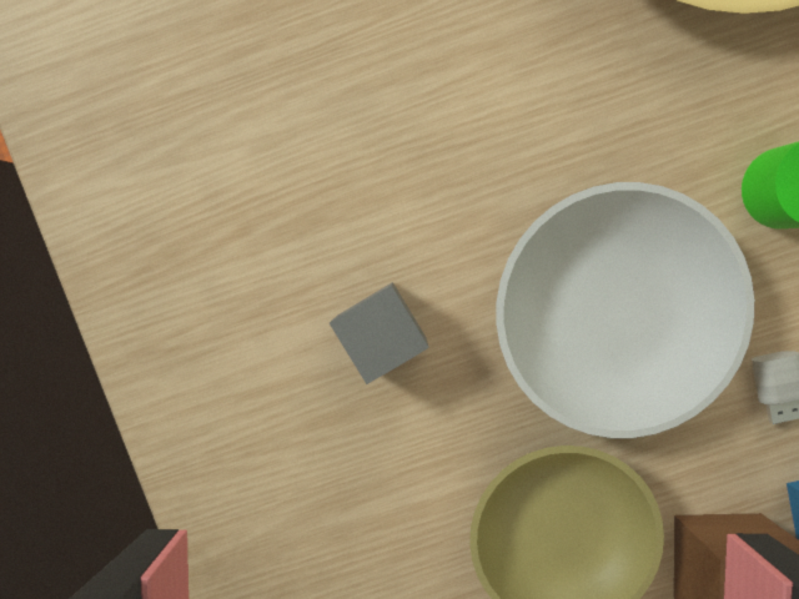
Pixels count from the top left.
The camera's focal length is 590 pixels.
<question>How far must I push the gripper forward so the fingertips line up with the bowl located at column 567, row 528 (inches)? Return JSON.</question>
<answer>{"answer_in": 5.7}</answer>
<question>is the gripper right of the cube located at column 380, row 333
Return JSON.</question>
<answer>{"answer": true}</answer>
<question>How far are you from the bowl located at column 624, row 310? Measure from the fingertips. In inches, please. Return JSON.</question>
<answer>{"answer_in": 6.7}</answer>
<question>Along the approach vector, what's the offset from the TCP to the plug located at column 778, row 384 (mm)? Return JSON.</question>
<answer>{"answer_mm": 138}</answer>
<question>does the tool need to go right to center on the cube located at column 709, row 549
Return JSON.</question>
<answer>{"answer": true}</answer>
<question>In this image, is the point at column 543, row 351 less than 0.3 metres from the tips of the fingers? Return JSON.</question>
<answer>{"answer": true}</answer>
